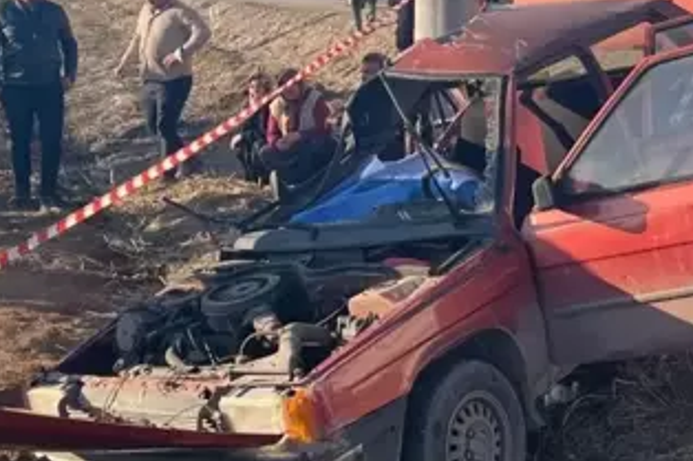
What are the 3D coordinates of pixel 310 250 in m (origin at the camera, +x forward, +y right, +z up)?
(5.19, -0.14, -0.08)

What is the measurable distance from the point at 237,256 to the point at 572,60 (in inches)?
67.5

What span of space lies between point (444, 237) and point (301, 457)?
4.04 feet

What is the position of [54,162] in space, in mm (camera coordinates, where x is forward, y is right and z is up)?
(10649, -2374, 567)

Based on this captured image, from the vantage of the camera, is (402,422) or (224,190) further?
(224,190)

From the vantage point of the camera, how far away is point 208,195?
1002 centimetres

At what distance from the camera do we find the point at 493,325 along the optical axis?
4589mm

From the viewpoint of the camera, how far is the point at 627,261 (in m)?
4.67

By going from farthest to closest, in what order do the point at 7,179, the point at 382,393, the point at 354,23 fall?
the point at 354,23, the point at 7,179, the point at 382,393

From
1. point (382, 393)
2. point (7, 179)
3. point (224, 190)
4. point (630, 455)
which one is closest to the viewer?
point (382, 393)

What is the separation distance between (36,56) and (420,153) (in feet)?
18.1

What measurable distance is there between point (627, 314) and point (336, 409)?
4.28 feet

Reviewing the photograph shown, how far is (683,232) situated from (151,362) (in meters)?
2.01

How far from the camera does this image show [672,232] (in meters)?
4.57

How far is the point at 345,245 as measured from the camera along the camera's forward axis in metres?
5.11

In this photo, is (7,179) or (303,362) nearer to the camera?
(303,362)

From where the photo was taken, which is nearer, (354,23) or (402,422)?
(402,422)

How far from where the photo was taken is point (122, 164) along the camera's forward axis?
1311cm

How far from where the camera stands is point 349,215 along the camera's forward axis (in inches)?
210

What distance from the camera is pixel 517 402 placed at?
4678 mm

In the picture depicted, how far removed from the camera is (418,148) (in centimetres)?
544

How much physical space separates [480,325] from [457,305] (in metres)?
0.15

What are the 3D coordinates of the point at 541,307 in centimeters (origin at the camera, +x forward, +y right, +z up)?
(485, 75, -30)
